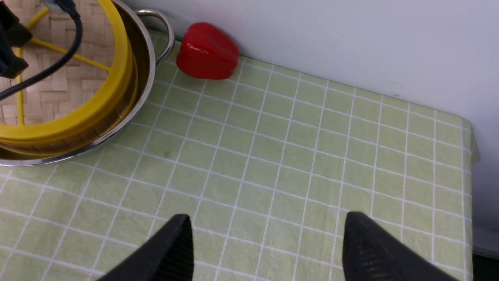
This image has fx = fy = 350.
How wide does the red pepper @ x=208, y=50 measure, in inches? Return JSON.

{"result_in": 3.4}

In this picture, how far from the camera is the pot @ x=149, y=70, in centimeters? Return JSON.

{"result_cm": 46.4}

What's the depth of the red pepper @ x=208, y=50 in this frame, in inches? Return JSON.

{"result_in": 20.0}

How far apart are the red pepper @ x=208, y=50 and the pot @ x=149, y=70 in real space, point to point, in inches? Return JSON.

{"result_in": 3.6}

